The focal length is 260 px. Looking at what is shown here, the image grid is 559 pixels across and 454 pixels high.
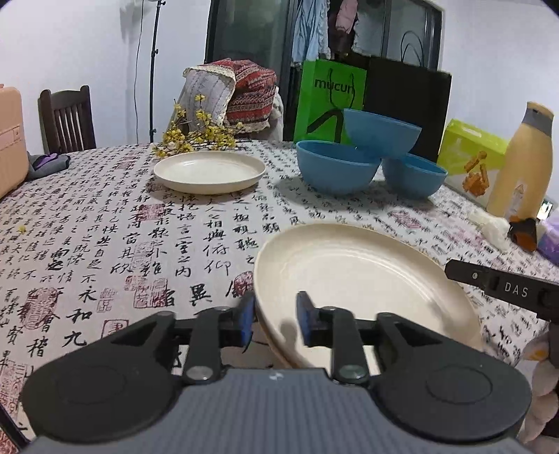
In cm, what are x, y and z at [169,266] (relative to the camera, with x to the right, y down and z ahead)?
(-10.4, 3.2, 23.8)

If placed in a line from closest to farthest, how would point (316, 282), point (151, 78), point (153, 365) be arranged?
1. point (153, 365)
2. point (316, 282)
3. point (151, 78)

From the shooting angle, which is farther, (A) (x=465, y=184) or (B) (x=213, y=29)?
(B) (x=213, y=29)

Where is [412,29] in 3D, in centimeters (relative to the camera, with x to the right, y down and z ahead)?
(140.5, -210.4, 180.3)

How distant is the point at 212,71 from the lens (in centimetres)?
100.3

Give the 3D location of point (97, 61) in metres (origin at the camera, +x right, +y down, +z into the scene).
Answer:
(-0.965, -0.921, 0.922)

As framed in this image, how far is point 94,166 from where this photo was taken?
19.00 inches

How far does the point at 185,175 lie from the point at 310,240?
309mm

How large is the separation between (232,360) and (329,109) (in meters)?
0.685

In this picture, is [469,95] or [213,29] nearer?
[213,29]

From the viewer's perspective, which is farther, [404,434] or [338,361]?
[338,361]

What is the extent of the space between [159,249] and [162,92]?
172.0 centimetres

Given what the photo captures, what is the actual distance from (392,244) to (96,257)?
30.7 centimetres

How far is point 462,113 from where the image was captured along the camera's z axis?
2270mm

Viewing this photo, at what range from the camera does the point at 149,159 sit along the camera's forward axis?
0.537 meters

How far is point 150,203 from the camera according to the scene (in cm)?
34.6

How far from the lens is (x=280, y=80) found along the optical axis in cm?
191.2

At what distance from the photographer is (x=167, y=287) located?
21.3 centimetres

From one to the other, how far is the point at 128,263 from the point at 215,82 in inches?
40.56

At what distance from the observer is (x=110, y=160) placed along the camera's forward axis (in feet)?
1.734

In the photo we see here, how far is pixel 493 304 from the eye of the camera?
219mm

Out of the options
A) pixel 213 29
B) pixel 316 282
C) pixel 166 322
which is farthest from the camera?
pixel 213 29

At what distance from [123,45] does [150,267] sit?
6.203ft
